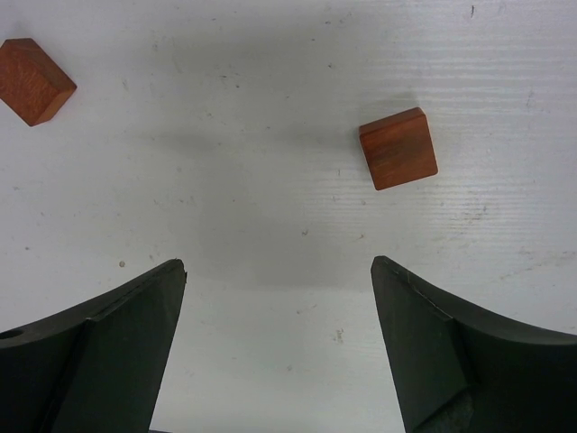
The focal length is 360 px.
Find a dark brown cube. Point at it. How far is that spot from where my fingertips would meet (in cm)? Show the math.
Where the fingertips would meet: at (277, 265), depth ~ 14.9 cm
Dark brown cube: at (37, 87), depth ~ 17.1 cm
Forward = object depth - fingertip depth = 17.1 - 14.9 = 2.2 cm
Right of the fingertips ~ -11.8 cm
Down from the fingertips ~ -8.3 cm
Total distance = sqrt(forward**2 + right**2 + down**2) = sqrt(2.2**2 + (-11.8)**2 + (-8.3)**2) = 14.6 cm
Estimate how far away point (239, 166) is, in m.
0.191
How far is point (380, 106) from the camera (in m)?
0.166
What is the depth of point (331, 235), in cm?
20.5
